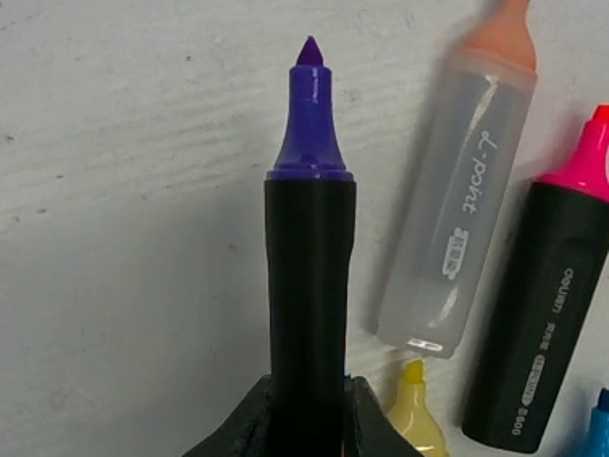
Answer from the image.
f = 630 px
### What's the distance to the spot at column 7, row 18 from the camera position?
0.151 metres

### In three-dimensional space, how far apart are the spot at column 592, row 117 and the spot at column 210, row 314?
0.121 metres

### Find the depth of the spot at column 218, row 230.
0.160 metres

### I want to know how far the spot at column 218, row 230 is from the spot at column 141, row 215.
0.019 metres

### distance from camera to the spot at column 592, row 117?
0.179 metres

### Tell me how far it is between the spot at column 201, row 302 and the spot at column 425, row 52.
0.088 metres

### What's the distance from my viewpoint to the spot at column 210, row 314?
0.160 metres

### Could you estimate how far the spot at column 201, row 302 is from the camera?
0.159 metres

